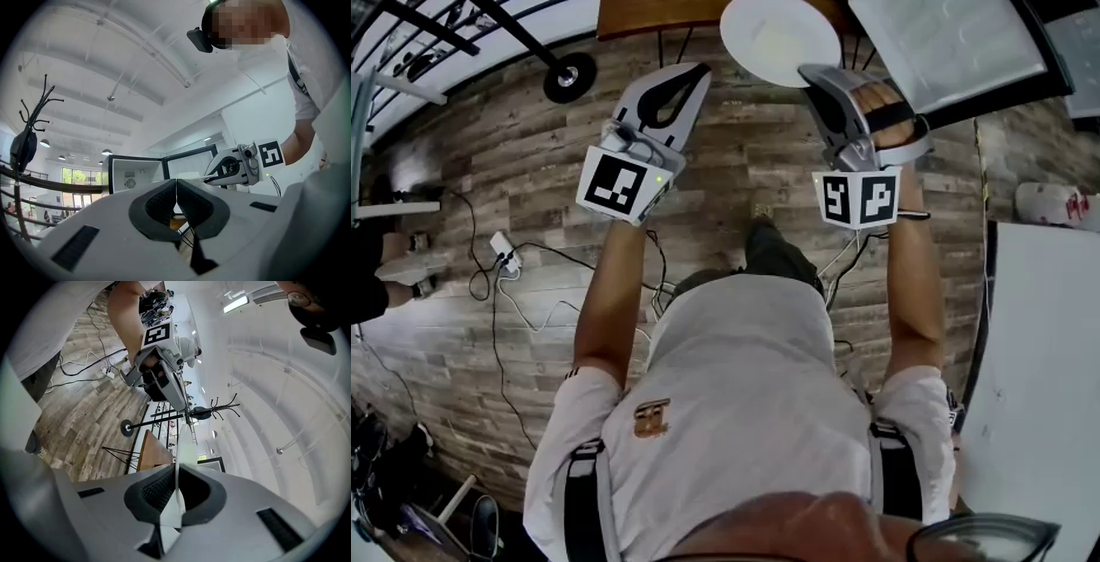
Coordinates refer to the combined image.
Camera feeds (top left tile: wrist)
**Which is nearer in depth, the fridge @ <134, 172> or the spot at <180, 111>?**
Closer: the fridge @ <134, 172>

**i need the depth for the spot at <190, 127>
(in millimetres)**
About 2672 mm.

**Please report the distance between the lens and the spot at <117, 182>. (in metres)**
The camera is 0.541 m from the spot at <117, 182>.

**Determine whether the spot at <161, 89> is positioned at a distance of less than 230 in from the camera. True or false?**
true

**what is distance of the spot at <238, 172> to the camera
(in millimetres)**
Roughly 165 mm from the viewpoint.

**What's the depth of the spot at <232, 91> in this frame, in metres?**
Maybe 1.704 m.

